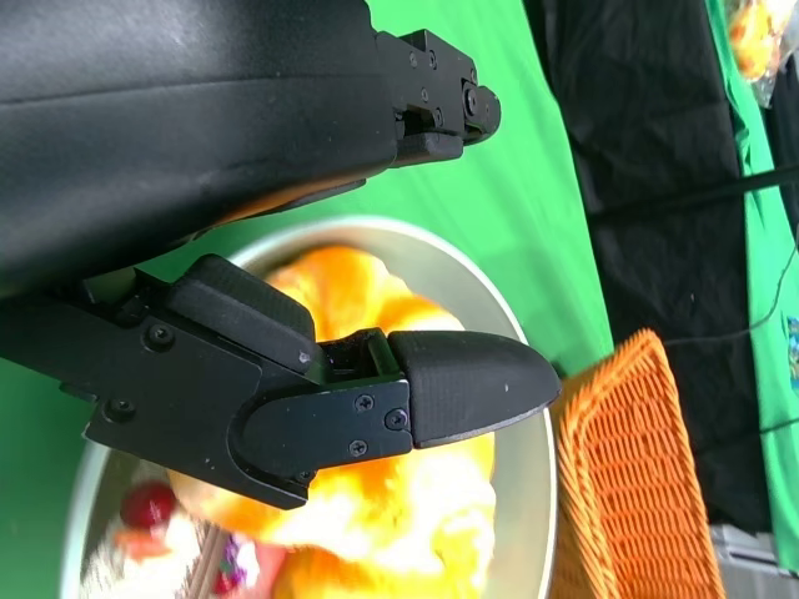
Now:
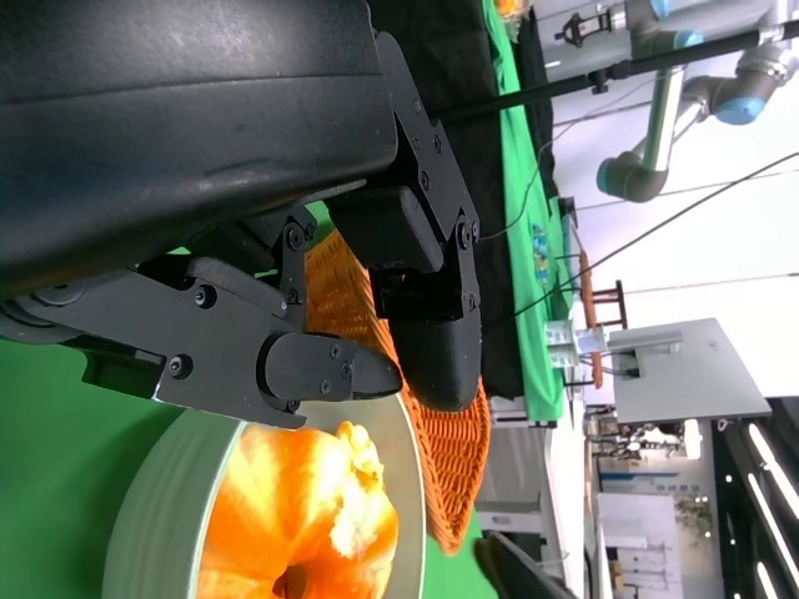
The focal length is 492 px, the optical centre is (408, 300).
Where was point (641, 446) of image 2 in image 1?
out of view
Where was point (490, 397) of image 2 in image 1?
[719, 525]
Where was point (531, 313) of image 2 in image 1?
[784, 434]
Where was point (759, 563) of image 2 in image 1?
out of view
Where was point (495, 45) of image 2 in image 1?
[738, 116]
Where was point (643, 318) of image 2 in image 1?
out of view
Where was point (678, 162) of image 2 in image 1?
out of view
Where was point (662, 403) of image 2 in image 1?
out of view
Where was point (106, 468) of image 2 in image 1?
out of view
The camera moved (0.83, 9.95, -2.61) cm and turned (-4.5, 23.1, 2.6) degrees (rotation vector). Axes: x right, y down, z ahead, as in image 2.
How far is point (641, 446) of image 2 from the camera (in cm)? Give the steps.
Same point in image 1: out of view, so can't triangulate
Depth ≈ 511.0 cm
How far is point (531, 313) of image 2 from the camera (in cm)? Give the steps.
Same point in image 1: (784, 434)
Lens distortion: small
Corrected for the turn = (784, 434) rotated by (4.5, -23.1, -2.6) degrees = (534, 363)
Disparity in y = 363 - 313 = 50 px
Pixels from centre = 363 - 300 = 63 px
Depth = (focal length × move down - pixels from centre × move ahead) / disparity = (492 × 9.95 - 63 × (-2.61)) / 50 = (4895.4 - (-164.43)) / 50 = 5059.83 / 50 = 101.2 cm
